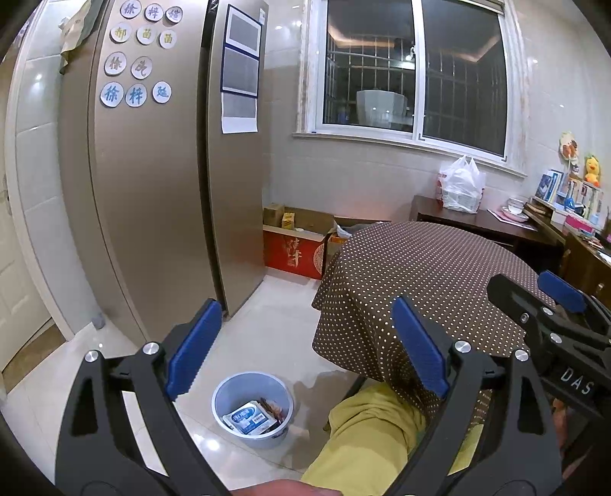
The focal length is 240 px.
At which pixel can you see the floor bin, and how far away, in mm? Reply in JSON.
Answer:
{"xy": [225, 397], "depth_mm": 607}

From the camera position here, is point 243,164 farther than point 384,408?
Yes

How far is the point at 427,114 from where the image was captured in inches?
48.83

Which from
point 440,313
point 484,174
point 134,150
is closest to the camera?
point 440,313

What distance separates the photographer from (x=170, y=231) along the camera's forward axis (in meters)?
0.736

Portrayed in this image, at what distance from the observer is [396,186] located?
140.7 cm

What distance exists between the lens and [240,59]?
81.9 cm

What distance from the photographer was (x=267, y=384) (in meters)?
0.666

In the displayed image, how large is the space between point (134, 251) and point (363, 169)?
1326 mm

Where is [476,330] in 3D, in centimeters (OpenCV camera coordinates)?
(27.0, 15.2, 28.2)

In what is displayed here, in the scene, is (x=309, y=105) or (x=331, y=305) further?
(x=309, y=105)

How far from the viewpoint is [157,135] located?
1.912 ft

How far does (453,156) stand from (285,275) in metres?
1.369

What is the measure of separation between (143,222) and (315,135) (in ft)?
3.883

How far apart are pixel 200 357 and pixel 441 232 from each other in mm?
728

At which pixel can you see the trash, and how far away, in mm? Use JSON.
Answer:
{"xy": [249, 417], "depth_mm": 628}

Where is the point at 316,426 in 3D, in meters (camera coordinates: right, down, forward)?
(0.036, 0.728, 0.680)

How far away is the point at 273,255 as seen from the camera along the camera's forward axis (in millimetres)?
1652

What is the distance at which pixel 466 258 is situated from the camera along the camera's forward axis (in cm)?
49.6
